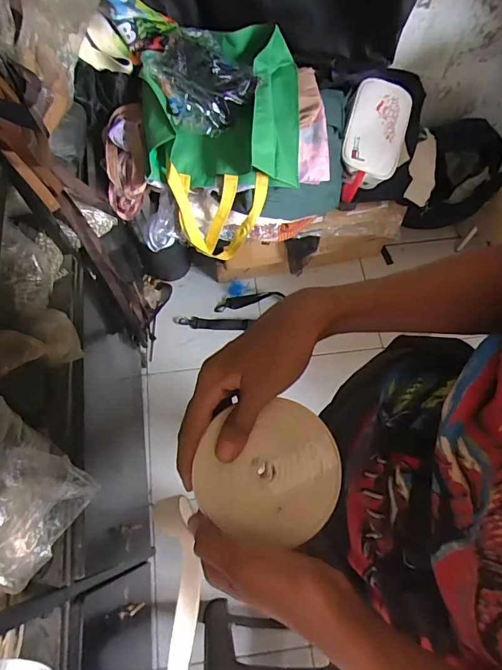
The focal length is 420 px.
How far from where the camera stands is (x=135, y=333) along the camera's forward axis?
1.151 metres

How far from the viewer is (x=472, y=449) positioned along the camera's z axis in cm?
30.2

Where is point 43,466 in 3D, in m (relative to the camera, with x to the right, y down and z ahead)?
(-0.270, 0.172, 0.550)

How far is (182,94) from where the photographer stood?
0.893m

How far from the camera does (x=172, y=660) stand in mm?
533

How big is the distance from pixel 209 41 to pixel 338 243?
0.700 metres

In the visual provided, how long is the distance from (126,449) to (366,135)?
1.053 meters

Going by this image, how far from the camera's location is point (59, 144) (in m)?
0.801

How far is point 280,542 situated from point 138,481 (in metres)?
0.986

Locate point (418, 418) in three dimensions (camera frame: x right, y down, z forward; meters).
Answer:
(0.143, 0.071, 0.360)

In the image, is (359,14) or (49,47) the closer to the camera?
(49,47)

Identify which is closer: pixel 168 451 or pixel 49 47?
pixel 49 47

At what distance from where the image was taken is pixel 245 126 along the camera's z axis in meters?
0.930

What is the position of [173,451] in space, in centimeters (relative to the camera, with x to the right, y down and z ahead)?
(-22.3, 33.5, 122.0)

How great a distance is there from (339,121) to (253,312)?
0.636 m

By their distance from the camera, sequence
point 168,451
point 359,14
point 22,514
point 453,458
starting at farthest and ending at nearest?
1. point 168,451
2. point 359,14
3. point 22,514
4. point 453,458

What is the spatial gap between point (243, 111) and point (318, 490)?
0.860 m

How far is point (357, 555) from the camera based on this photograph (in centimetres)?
37.3

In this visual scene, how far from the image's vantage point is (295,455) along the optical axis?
30.9cm

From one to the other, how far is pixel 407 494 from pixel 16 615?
452mm

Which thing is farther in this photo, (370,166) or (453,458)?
(370,166)

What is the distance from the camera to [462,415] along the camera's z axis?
303mm

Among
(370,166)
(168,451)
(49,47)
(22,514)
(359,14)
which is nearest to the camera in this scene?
(22,514)
